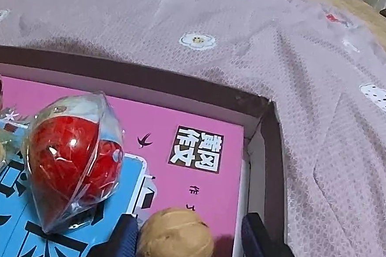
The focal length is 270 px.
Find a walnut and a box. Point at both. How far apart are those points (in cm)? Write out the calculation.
Walnut: at (175, 241), depth ~ 10.8 cm
Box: at (106, 68), depth ~ 18.4 cm
Difference in the image plane ~ 11.3 cm
Depth difference = 18.4 - 10.8 = 7.6 cm
Straight-line distance = sqrt(difference in the image plane**2 + depth difference**2) = sqrt(11.3**2 + 7.6**2) = 13.6 cm
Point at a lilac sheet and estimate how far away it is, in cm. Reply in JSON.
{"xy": [282, 63], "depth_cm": 25.6}
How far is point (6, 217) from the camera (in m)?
0.123
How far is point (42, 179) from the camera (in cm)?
10.4
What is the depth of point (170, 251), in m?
0.107
